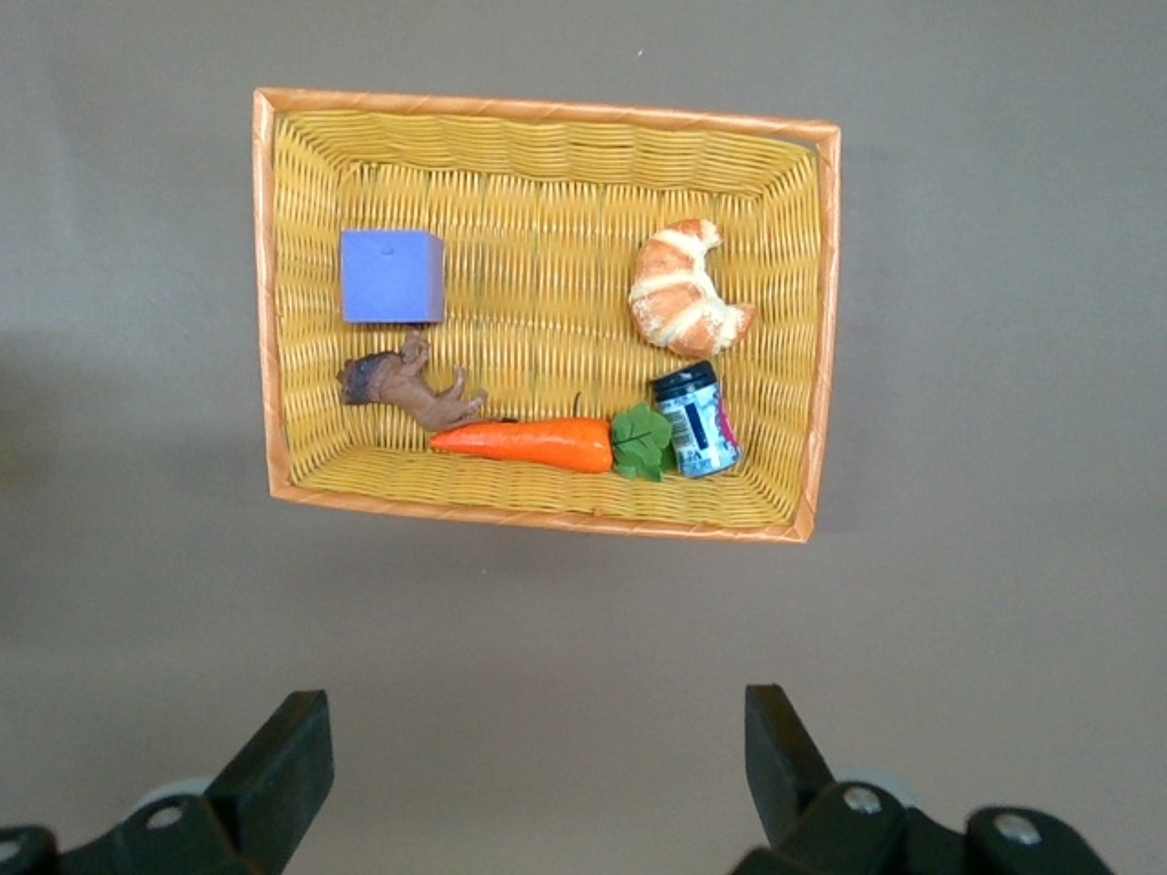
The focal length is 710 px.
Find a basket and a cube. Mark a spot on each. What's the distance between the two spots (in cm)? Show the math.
Basket: at (544, 195), depth ≈ 53.2 cm
Cube: at (391, 268), depth ≈ 48.6 cm
Gap in the image plane ≈ 12.2 cm
Depth gap = 53.2 - 48.6 = 4.6 cm
Straight-line distance = √(gap in the image plane² + depth gap²) = √(12.2² + 4.6²) = 13.0 cm
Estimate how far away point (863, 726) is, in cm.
58.3
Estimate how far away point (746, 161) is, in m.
0.49
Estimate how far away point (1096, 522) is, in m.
0.55
